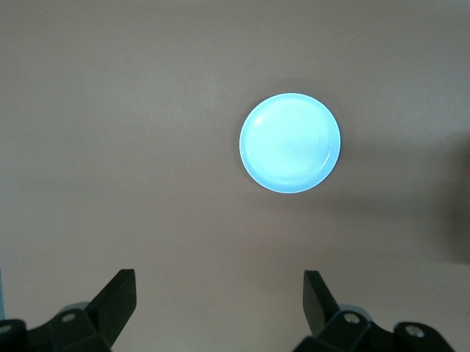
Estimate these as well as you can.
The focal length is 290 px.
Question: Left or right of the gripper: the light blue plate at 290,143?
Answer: To bring the tool in line with the light blue plate at 290,143, nudge it right.

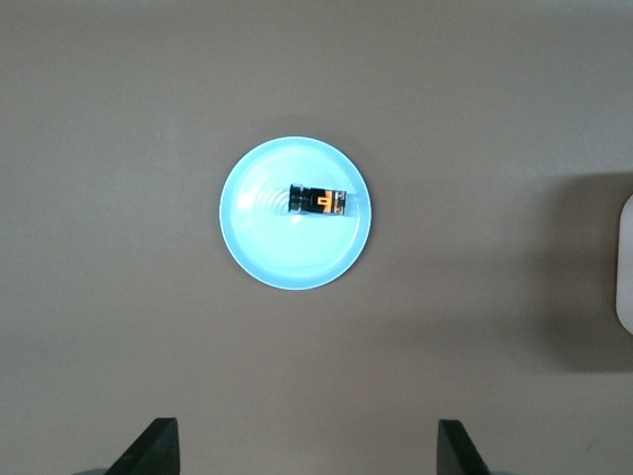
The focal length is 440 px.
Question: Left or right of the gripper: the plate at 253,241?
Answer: To bring the tool in line with the plate at 253,241, nudge it left.

